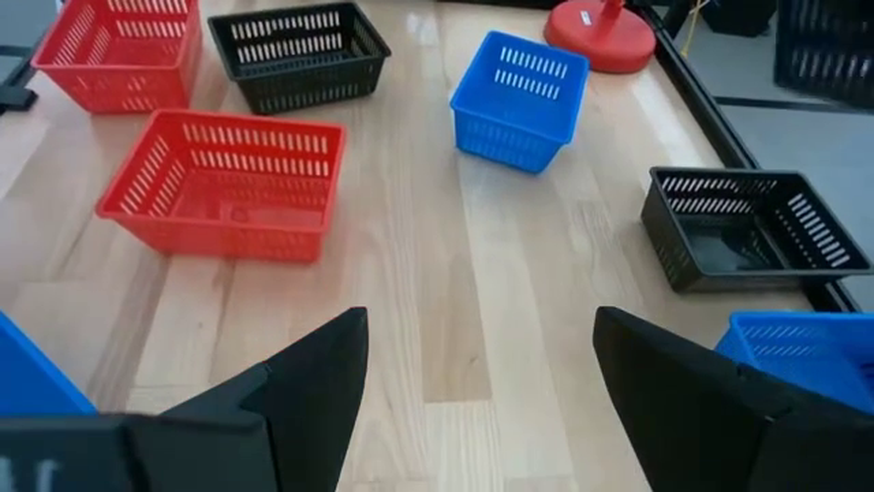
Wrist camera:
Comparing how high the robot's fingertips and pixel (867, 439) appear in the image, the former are higher.
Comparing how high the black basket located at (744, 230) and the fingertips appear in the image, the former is higher.
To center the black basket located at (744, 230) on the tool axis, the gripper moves 278 mm right and 72 mm down.
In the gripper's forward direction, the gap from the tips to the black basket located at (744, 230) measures 298 mm.
